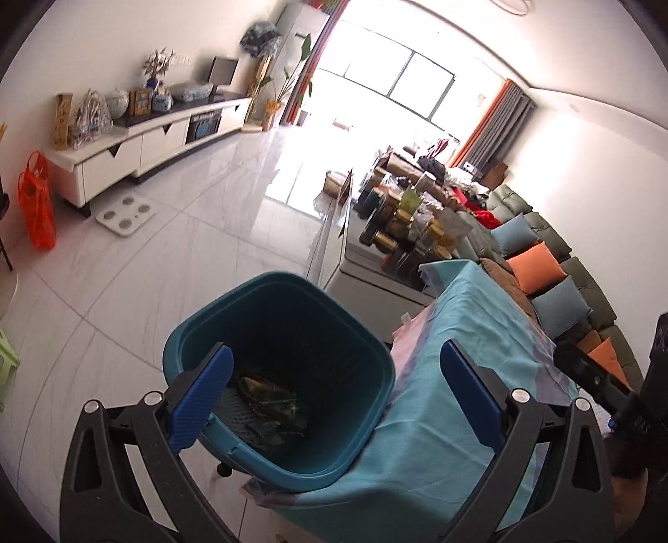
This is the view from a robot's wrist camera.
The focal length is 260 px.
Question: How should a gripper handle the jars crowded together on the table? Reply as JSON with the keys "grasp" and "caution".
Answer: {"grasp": "close gently around the body of one jar and lift it straight up", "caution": "avoid knocking over the neighbouring jars"}

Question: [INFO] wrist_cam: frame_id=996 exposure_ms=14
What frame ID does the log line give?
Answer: The log line gives a frame ID of 996.

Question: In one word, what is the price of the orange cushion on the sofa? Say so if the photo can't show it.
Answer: Unknown

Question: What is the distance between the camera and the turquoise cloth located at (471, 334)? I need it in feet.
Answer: 0.9 ft

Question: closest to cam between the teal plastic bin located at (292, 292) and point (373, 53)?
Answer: The teal plastic bin located at (292, 292)

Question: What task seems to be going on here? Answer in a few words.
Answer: Tidying up a living room, perhaps

